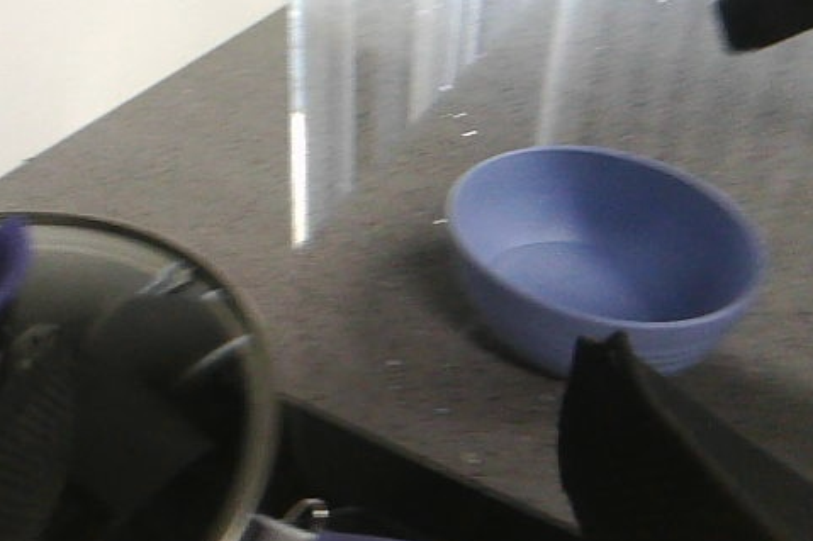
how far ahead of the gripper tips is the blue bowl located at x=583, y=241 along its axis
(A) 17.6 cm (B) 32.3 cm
B
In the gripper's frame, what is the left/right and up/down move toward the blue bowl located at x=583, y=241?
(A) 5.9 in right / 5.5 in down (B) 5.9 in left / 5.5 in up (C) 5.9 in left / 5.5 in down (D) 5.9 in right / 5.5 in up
A
